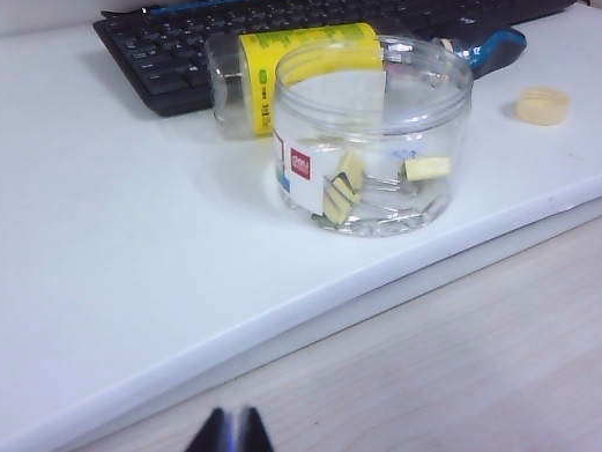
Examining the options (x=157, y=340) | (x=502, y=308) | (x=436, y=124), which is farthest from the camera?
(x=502, y=308)

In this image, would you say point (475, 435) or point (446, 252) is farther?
point (446, 252)

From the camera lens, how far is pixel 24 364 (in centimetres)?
20.6

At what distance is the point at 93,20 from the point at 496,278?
1.530ft

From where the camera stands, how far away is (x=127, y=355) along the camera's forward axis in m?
0.209

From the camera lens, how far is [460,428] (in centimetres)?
24.7

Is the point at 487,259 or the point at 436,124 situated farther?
the point at 487,259

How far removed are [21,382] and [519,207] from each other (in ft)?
0.813

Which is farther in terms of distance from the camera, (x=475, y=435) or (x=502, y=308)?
(x=502, y=308)

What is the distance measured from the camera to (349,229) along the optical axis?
0.267 m

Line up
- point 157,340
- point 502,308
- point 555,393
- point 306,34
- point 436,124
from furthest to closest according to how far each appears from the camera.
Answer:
point 306,34, point 502,308, point 555,393, point 436,124, point 157,340

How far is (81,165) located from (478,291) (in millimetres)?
250

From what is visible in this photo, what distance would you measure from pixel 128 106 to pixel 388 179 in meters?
0.222

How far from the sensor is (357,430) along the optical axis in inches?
9.71

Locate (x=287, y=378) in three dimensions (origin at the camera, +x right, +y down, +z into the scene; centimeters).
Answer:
(-0.7, 7.7, 26.8)

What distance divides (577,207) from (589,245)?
0.146ft

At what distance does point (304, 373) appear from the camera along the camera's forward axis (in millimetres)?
269

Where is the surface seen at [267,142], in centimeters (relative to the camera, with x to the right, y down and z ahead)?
(-2.2, -5.4, 34.0)

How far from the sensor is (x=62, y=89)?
406 mm

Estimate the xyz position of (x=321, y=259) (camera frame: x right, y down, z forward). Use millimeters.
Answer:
(10, 16, 252)

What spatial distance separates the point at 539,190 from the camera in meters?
0.293

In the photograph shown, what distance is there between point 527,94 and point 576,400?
201 mm

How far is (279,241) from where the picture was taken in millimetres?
263
